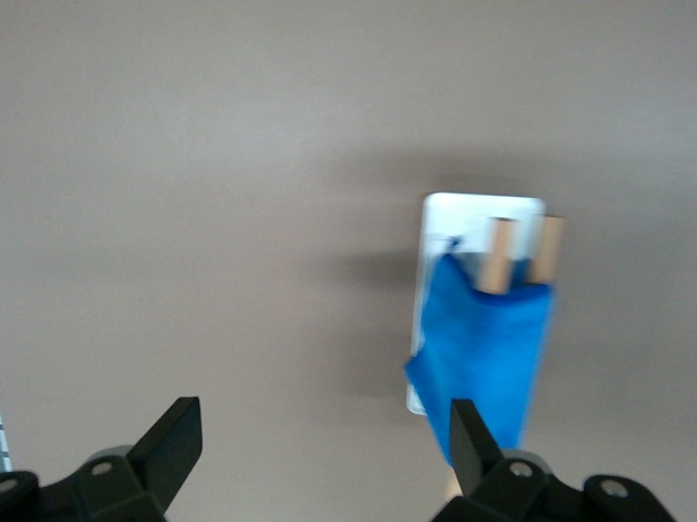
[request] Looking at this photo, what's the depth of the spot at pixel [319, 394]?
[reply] 47.6cm
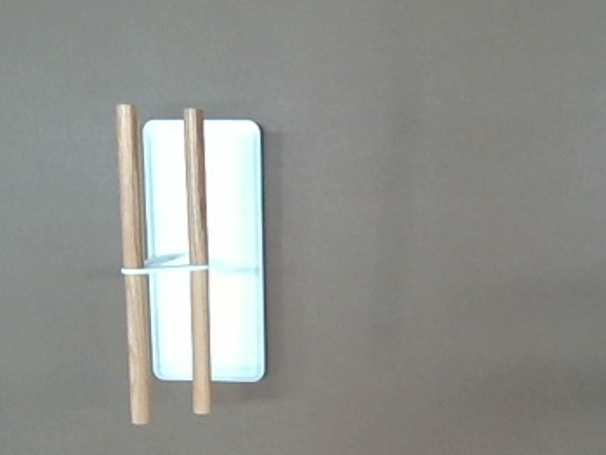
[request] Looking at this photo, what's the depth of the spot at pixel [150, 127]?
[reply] 64.4cm
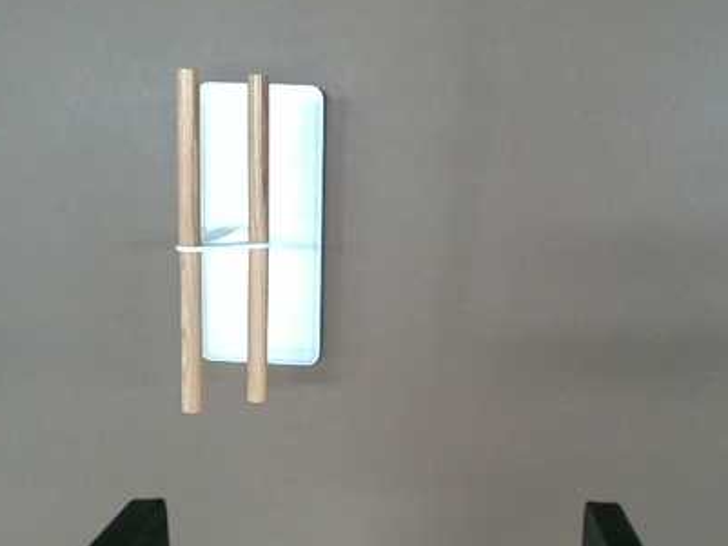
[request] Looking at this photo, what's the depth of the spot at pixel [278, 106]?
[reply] 59.7cm
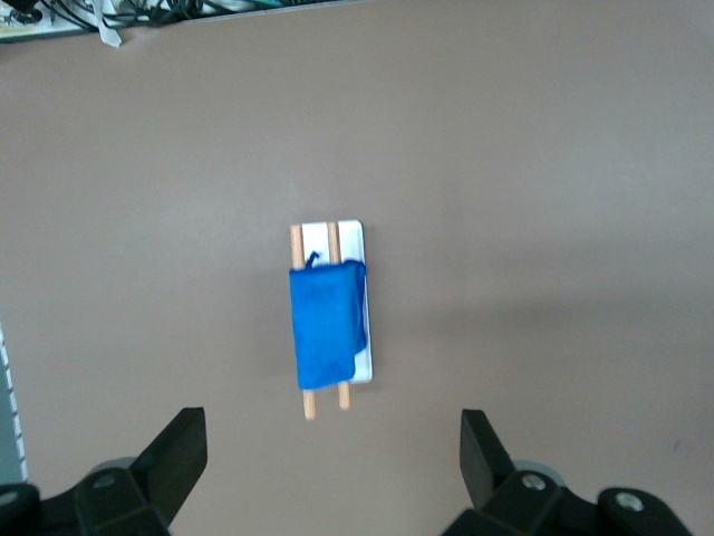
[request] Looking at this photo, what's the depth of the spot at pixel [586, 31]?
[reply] 59.9cm
